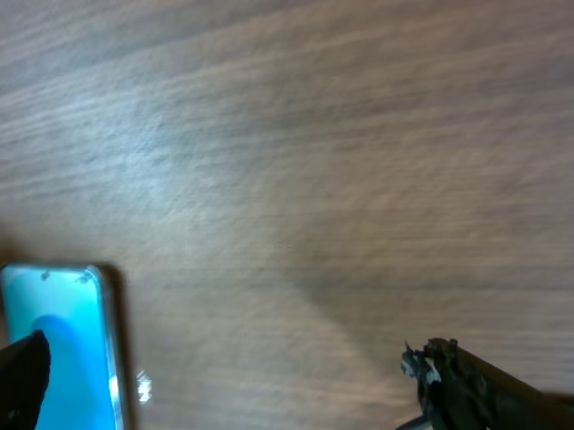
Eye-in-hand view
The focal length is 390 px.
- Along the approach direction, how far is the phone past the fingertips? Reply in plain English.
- Close to 3.1 inches.
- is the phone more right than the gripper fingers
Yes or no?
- no
